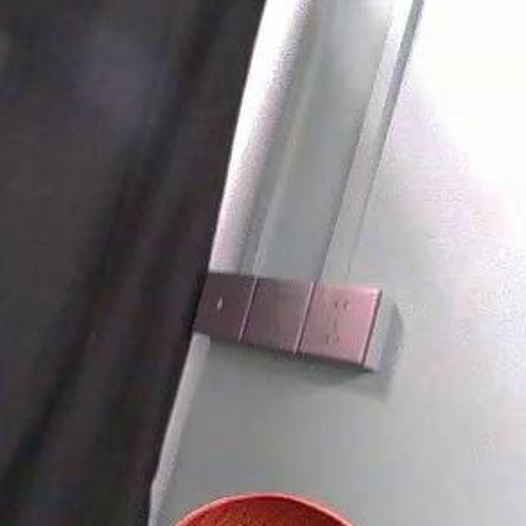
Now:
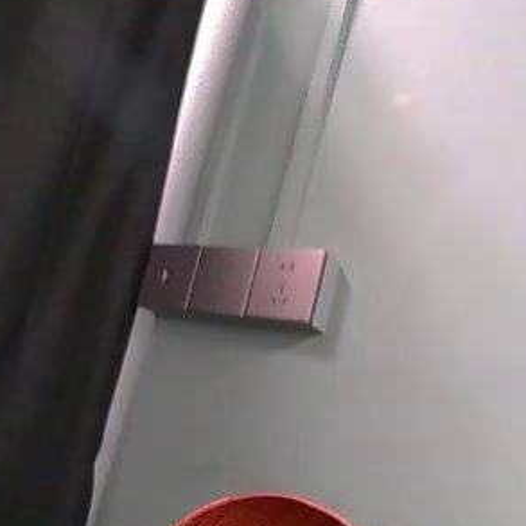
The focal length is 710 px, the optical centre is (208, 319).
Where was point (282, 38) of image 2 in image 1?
[340, 63]
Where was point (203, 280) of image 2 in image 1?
[257, 312]
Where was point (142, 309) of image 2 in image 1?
[198, 335]
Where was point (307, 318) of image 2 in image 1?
[360, 358]
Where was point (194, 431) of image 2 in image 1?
[247, 461]
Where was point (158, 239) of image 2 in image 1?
[214, 266]
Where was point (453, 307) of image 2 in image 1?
[507, 357]
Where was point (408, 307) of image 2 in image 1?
[461, 353]
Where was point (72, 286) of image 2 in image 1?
[130, 316]
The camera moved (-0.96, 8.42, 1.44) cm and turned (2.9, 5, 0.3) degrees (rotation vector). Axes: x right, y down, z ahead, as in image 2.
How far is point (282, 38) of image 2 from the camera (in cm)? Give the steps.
In image 1: (340, 63)
Lens distortion: small
With the camera's turn undone = (340, 63) rotated by (-2.9, -5, -0.3) degrees = (274, 105)
Parallax in y = 105 - 38 = 67 px
Pixels from centre = 105 - 319 = -214 px
Depth = (focal length * move down - pixels from centre * move ahead) / parallax = (710 * 8.42 - (-214) * 1.44) / 67 = (5978.2 - (-308.16)) / 67 = 6286.36 / 67 = 93.8 cm
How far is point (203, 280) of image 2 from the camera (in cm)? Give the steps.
In image 1: (257, 312)
Lens distortion: small
With the camera's turn undone = (257, 312) rotated by (-2.9, -5, -0.3) degrees = (195, 348)
Parallax in y = 348 - 280 = 68 px
Pixels from centre = 348 - 319 = 29 px
Depth = (focal length * move down - pixels from centre * move ahead) / parallax = (710 * 8.42 - 29 * 1.44) / 68 = (5978.2 - 41.76) / 68 = 5936.44 / 68 = 87.3 cm
